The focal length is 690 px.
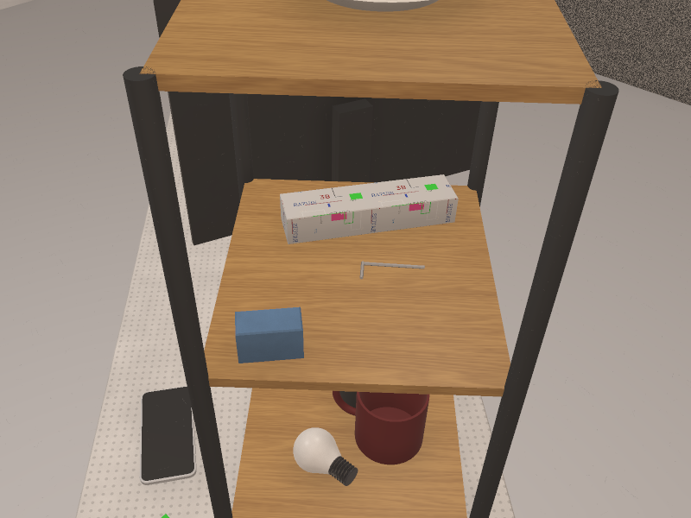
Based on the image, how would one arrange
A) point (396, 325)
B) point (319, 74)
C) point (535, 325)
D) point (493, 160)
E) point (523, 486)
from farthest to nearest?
point (493, 160), point (523, 486), point (396, 325), point (535, 325), point (319, 74)

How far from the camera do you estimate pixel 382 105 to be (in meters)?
1.056

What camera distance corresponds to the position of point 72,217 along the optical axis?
2316 millimetres

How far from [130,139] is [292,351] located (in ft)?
7.536

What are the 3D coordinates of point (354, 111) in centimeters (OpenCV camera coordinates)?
(1.3, -21.5, 100.6)

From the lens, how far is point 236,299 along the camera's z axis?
2.228 feet

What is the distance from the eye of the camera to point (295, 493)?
0.836 metres

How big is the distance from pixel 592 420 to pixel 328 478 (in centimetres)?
109.9

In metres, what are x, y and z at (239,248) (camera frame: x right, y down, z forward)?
(-0.113, -0.012, 0.738)

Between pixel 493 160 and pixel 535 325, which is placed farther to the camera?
pixel 493 160

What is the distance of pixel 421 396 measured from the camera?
875 mm

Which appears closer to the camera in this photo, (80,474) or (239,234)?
(239,234)

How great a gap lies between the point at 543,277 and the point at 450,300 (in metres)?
0.185

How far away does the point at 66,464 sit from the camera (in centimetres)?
161.1

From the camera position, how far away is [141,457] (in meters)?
0.873

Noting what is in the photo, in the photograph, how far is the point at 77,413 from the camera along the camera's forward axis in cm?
172.2

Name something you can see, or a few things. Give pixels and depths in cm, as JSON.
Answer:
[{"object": "block", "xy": [269, 335], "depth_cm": 59.7}, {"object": "hex key", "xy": [387, 265], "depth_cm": 71.8}, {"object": "mug", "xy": [385, 432], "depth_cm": 82.5}, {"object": "box", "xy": [367, 208], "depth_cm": 73.8}]

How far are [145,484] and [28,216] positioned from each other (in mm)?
1734
